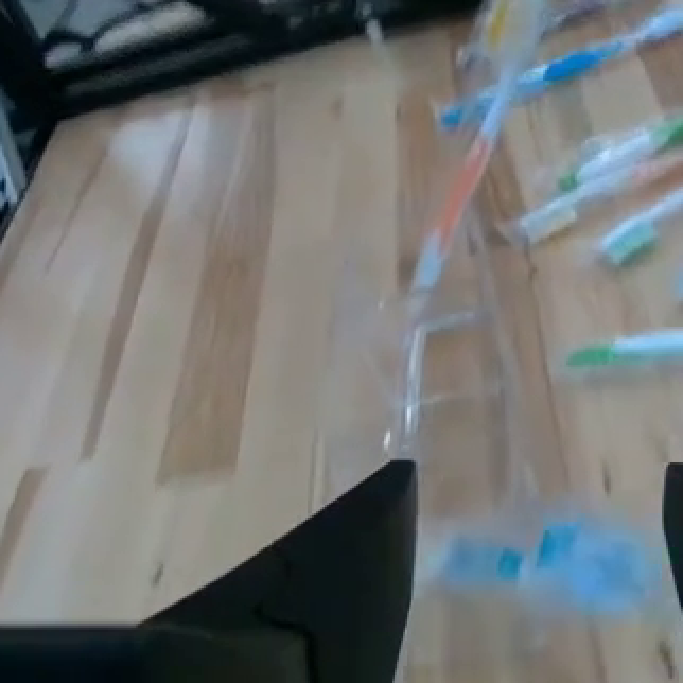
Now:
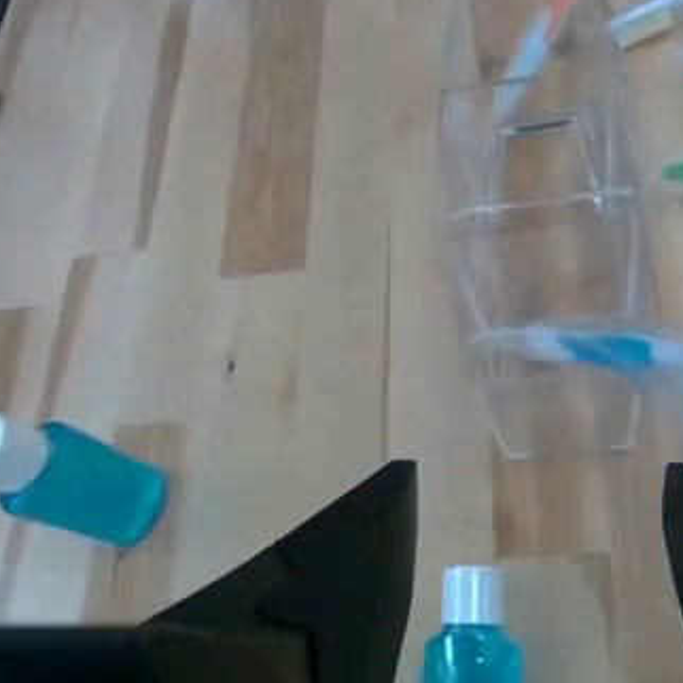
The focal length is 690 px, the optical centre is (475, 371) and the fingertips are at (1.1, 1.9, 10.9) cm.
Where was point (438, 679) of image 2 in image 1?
out of view
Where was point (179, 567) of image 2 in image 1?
out of view
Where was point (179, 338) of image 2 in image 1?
[112, 547]
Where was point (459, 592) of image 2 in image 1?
out of view
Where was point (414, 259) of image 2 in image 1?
[337, 458]
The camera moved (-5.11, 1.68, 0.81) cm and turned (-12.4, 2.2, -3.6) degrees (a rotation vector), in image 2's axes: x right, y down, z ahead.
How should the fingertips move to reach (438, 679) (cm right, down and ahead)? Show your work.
Same point in image 1: out of view, so can't triangulate
Depth by eye ≈ 23.5 cm
Right of the camera = (x − centre x) × depth ÷ focal length = (438 − 475) × 23.5 ÷ 690 = -1.3 cm
Down from the camera = (y − centre y) × depth ÷ focal length = (679 − 371) × 23.5 ÷ 690 = 10.5 cm
From the fingertips = (right, down, depth) − fingertips = (-1.3, 10.5, 23.5) − (1.1, 1.9, 10.9) = (-2.4, 8.6, 12.6) cm
Between the fingers? no
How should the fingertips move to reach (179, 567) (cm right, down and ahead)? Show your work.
Same point in image 1: out of view, so can't triangulate
Depth by eye ≈ 28.3 cm
Right of the camera = (x − centre x) × depth ÷ focal length = (179 − 475) × 28.3 ÷ 690 = -12.1 cm
Down from the camera = (y − centre y) × depth ÷ focal length = (567 − 371) × 28.3 ÷ 690 = 8.0 cm
From the fingertips = (right, down, depth) − fingertips = (-12.1, 8.0, 28.3) − (1.1, 1.9, 10.9) = (-13.2, 6.1, 17.4) cm
Between the fingers? no
